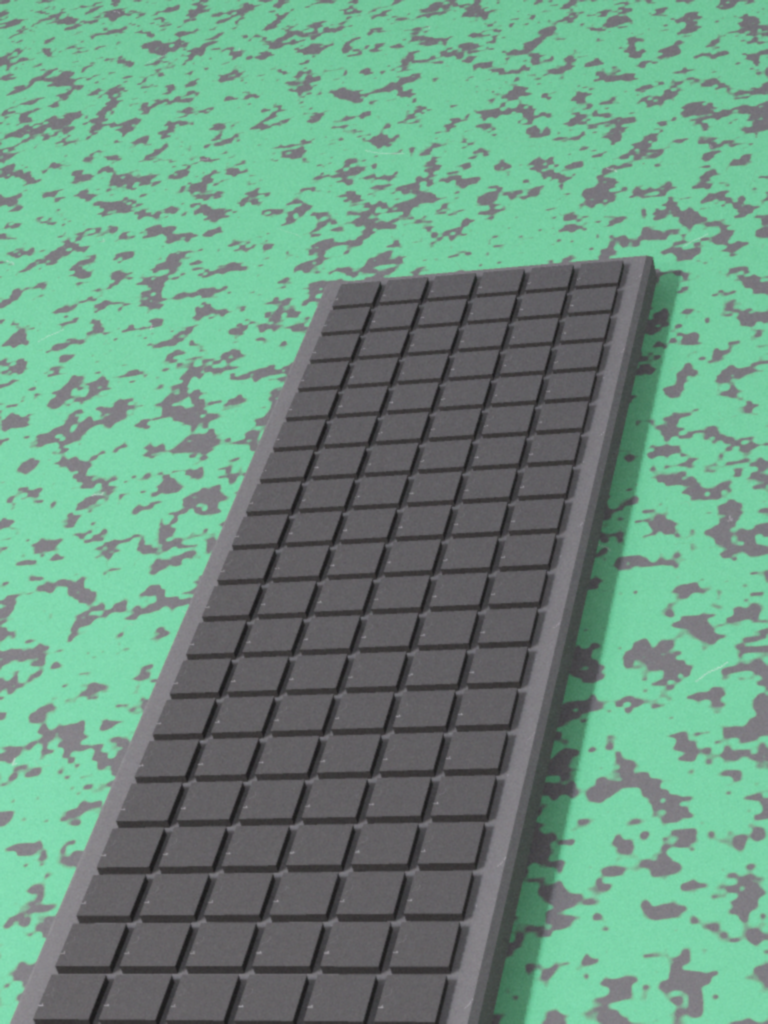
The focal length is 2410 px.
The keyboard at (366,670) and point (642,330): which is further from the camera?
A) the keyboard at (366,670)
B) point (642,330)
B)
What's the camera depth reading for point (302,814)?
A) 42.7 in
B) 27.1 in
B)
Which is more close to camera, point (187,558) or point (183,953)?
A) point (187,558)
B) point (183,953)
B)
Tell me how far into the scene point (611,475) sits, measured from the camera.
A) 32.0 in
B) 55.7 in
A)
